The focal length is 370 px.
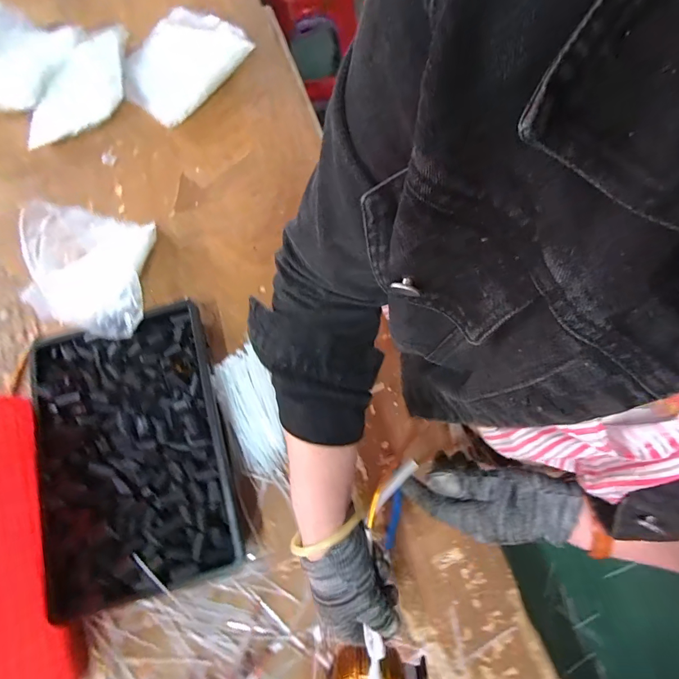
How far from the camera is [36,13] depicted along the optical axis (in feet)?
2.79

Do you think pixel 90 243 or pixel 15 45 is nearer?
pixel 90 243

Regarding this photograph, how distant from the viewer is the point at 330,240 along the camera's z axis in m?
0.25

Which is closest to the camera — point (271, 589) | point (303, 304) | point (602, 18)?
point (602, 18)

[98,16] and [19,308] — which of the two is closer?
[19,308]

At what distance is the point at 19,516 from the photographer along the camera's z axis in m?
0.50

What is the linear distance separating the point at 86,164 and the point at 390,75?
0.76 m

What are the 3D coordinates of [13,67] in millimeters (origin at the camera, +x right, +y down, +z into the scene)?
(-602, -501, 689)

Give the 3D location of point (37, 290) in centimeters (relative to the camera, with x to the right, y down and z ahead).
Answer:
(-38.2, -6.2, 47.3)

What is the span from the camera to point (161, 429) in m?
0.51

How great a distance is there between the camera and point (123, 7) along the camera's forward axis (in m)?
0.89

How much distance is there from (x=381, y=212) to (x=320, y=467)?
9.39 inches

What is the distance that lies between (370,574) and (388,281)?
0.26 meters

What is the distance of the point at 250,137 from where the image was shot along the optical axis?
2.270ft

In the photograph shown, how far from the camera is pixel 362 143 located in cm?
19.9

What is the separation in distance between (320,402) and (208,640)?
0.43 m

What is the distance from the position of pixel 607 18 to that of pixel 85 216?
590 mm

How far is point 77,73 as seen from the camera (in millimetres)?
701

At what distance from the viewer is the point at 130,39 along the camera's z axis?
0.74 meters

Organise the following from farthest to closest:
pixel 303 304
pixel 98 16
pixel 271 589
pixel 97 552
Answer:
pixel 98 16 > pixel 271 589 > pixel 97 552 > pixel 303 304

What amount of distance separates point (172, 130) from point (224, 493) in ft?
2.10

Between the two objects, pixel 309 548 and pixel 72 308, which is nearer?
pixel 309 548

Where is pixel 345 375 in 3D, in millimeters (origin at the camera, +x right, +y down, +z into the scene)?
(5, 29, 301)
